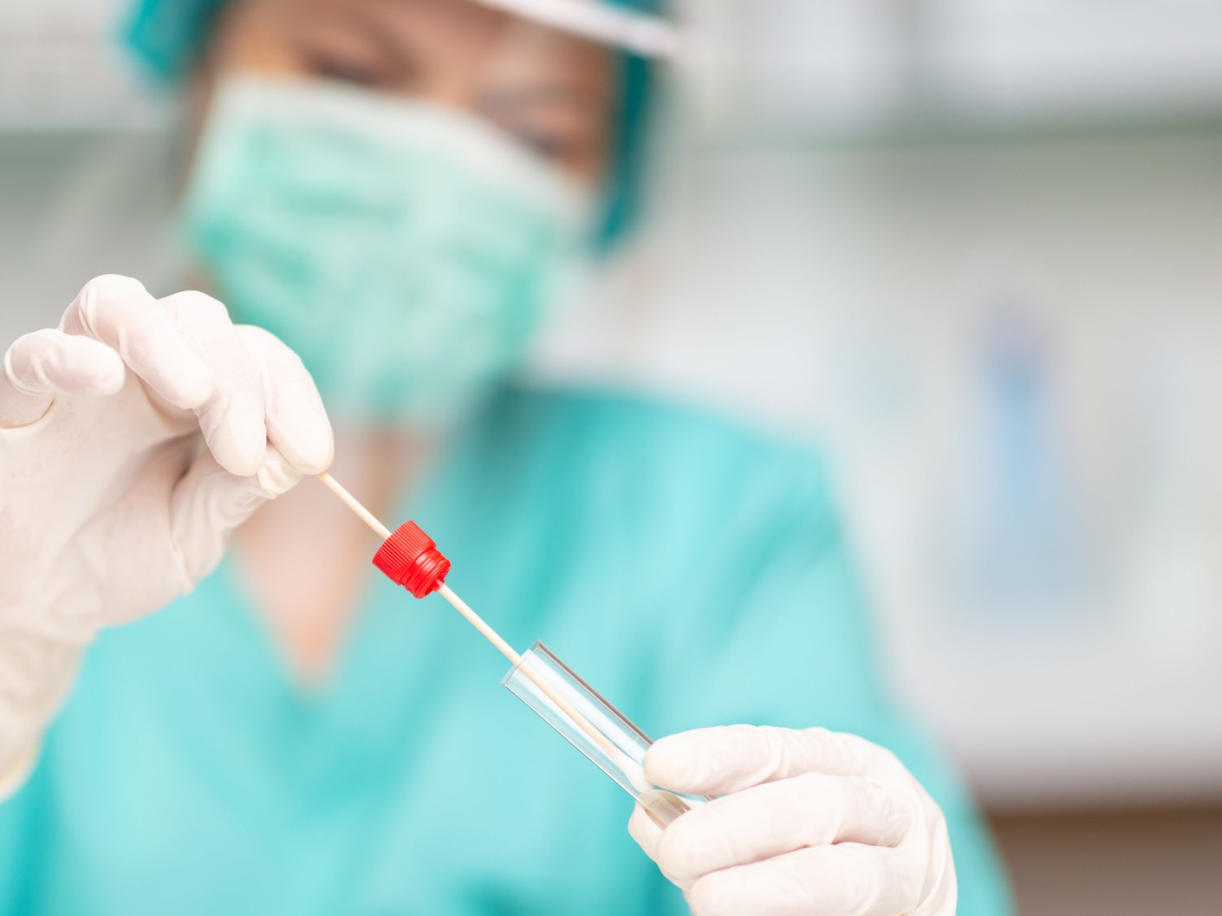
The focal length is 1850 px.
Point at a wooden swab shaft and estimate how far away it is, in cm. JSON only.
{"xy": [487, 633], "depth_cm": 52.2}
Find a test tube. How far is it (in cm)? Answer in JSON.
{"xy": [592, 729], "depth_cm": 54.9}
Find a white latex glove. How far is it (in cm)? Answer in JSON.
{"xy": [73, 526], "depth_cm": 57.4}
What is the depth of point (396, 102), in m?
0.769
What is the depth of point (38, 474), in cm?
55.8
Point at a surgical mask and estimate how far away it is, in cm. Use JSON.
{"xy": [380, 240], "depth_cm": 77.1}
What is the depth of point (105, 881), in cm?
72.4
